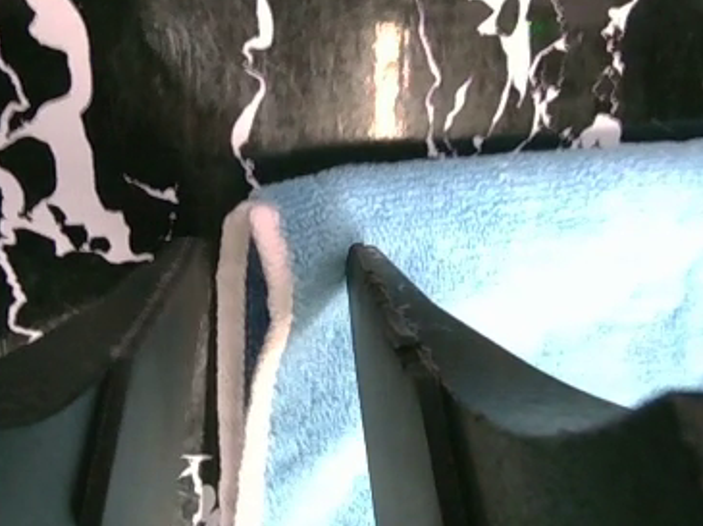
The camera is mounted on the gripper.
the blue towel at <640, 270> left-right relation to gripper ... right
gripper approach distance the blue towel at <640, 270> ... 1.0 inches
